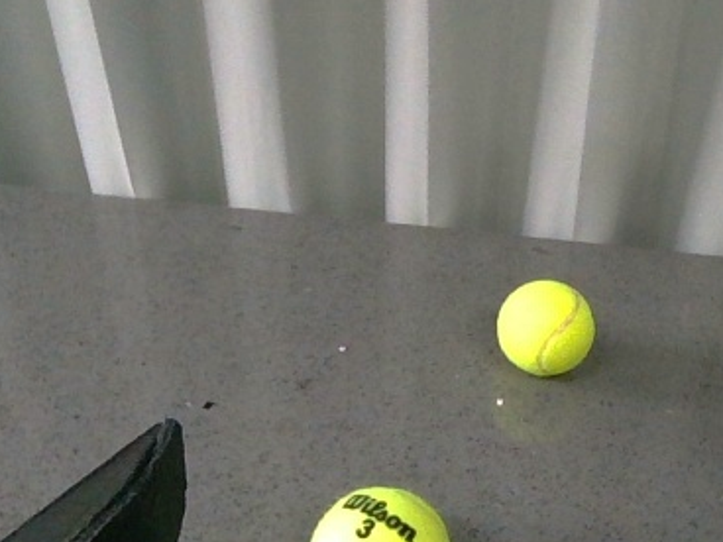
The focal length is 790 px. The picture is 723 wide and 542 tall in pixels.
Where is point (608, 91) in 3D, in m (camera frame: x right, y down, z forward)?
(0.204, -0.148, 0.635)

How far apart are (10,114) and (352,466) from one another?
1.752 feet

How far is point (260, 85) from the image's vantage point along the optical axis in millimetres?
693

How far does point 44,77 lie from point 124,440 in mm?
416

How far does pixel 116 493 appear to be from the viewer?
0.084 meters

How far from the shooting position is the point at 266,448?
1.572 ft

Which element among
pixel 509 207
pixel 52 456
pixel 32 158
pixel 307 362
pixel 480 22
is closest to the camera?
pixel 52 456

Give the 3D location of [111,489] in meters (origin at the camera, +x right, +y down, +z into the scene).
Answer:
(-0.026, 0.023, 0.085)

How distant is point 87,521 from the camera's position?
0.261ft

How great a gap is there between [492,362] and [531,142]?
221 mm

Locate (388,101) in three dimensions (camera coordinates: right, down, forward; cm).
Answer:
(2.4, -14.6, 68.0)

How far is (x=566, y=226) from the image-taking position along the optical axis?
70.6 centimetres

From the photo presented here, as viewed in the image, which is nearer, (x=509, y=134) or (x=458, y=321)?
(x=458, y=321)

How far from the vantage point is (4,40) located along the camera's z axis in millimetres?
743

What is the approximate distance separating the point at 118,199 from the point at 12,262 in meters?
0.137

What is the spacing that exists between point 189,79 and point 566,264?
1.234 ft

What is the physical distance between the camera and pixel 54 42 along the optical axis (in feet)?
2.368

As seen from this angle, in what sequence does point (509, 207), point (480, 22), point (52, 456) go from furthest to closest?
point (509, 207)
point (480, 22)
point (52, 456)

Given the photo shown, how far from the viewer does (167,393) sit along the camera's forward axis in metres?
0.525

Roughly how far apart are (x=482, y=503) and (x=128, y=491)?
38.3 cm

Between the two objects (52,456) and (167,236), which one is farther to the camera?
(167,236)

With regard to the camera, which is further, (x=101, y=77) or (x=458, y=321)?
(x=101, y=77)

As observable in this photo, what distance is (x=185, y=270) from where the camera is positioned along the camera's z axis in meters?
0.669
